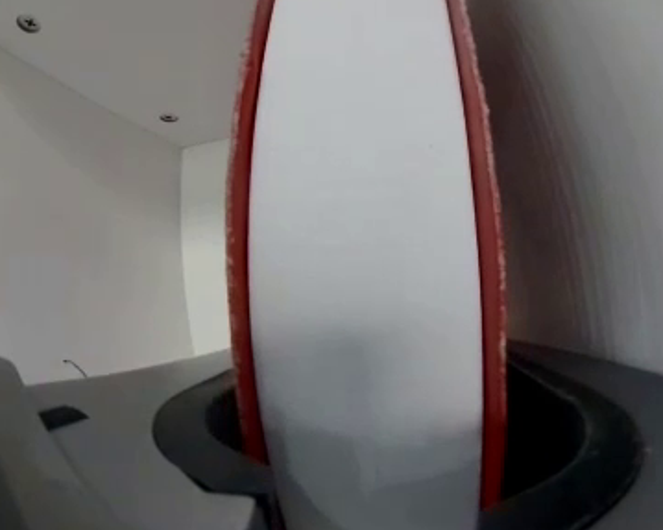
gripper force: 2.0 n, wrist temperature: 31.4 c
Prompt: What's the distance to the red book at x=362, y=242 from the camera position?
Response: The camera is 5.2 cm from the red book at x=362, y=242.

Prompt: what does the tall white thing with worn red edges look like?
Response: it looks like a red-covered book seen from its page edge.

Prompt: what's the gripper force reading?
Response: 2.0 n

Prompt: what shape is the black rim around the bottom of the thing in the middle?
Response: it's a rounded, roughly oval ring.

Prompt: Say the depth of the point at x=626, y=287.
Response: Maybe 3.9 cm.

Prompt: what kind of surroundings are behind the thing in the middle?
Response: plain white and grey panels

